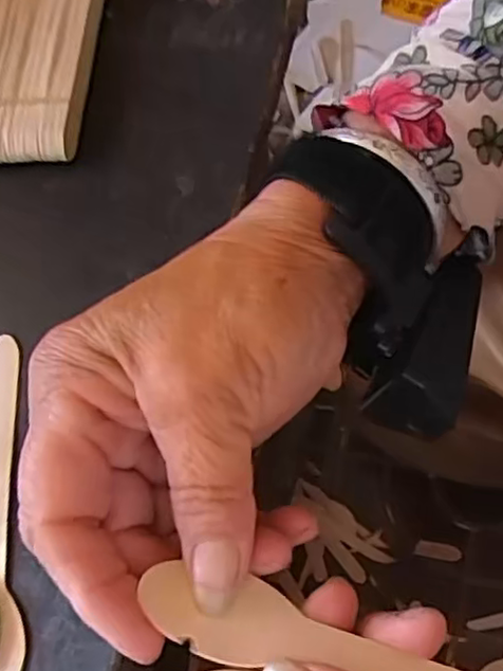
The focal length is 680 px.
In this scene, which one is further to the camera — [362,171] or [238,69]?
[238,69]

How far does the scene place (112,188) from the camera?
35.8cm

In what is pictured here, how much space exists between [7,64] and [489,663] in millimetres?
592

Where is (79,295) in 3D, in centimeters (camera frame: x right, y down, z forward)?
(-7.6, -1.6, 33.2)

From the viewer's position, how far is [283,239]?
0.200 metres

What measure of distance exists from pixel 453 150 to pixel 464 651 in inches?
21.22

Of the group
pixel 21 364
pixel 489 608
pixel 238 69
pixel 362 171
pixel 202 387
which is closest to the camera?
pixel 202 387

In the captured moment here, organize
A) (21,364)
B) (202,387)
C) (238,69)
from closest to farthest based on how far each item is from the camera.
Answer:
(202,387) < (21,364) < (238,69)

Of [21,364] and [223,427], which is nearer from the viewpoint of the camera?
[223,427]

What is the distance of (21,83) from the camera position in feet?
1.241

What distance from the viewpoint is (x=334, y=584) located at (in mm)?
194

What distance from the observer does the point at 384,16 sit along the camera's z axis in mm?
1000

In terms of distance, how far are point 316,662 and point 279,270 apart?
0.108 meters

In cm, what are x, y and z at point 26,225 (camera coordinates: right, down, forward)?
(-10.5, -5.0, 35.8)

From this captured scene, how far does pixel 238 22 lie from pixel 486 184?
22.2cm

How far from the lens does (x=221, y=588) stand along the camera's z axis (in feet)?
0.602

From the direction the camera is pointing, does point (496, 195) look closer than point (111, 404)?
No

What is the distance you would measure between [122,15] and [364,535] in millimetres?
482

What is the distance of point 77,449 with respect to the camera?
0.186m

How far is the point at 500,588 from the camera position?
0.613m

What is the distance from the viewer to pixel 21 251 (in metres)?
0.353

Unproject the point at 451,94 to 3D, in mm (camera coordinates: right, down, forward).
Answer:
(66, -77, 225)

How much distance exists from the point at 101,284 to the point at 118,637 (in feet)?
0.622
